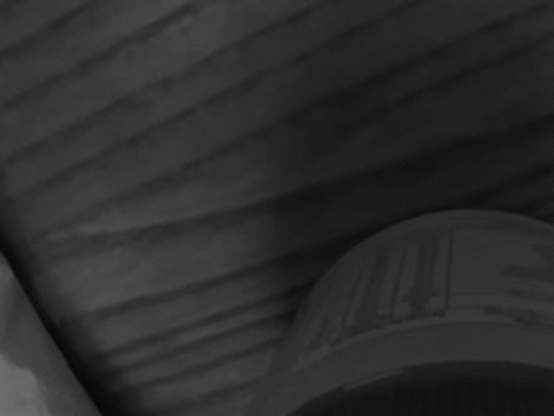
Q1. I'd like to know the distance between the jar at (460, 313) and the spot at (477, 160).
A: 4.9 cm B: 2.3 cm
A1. A: 4.9 cm

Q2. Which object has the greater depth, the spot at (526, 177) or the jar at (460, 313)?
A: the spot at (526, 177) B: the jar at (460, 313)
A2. A: the spot at (526, 177)

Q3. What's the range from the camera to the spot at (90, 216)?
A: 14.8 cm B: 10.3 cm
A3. A: 14.8 cm

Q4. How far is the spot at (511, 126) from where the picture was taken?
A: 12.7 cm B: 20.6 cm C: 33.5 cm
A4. A: 12.7 cm

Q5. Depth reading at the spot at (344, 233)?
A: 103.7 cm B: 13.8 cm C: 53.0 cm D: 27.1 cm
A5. B: 13.8 cm

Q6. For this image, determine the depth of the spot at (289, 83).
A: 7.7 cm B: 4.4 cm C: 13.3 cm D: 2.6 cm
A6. C: 13.3 cm

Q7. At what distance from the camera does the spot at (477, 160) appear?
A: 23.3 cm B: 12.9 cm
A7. B: 12.9 cm

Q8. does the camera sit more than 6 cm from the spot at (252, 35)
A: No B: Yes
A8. B: Yes

